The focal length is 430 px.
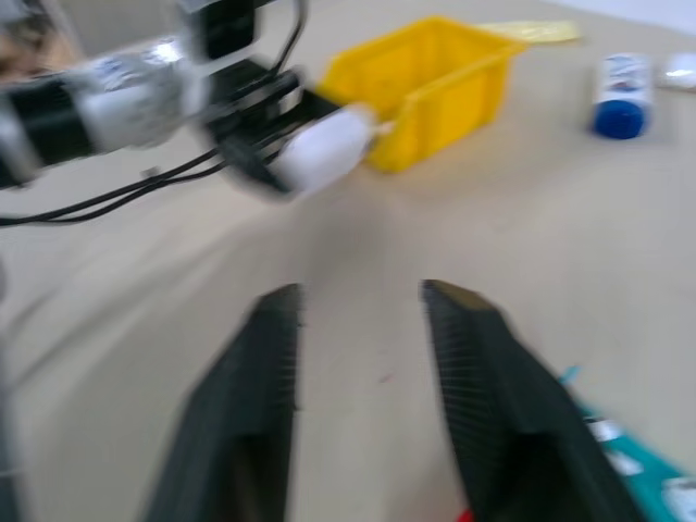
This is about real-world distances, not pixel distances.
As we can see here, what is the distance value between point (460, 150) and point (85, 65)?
316 mm

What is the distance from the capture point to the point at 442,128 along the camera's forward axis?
39.4 centimetres

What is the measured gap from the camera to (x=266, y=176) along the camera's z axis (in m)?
0.242

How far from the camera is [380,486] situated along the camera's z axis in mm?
230

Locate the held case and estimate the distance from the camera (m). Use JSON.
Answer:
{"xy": [325, 148], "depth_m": 0.222}

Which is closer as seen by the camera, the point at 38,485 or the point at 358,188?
the point at 38,485

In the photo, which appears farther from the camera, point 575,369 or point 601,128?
point 601,128

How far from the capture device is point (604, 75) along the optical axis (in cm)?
44.4

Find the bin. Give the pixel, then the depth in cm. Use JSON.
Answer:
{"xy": [435, 64], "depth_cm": 47.6}

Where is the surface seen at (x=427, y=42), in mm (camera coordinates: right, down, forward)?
(92, -235, 463)

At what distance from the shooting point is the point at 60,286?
0.351 meters

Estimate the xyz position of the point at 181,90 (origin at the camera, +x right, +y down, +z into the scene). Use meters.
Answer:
(-0.106, -0.111, 0.282)

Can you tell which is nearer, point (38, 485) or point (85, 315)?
point (38, 485)

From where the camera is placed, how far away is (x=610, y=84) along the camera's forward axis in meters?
0.426

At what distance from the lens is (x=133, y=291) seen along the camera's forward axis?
0.339 m

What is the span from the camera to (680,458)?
0.737ft

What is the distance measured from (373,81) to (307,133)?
0.260 m

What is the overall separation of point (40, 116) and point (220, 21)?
0.396ft

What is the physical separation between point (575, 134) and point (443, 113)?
0.145 metres
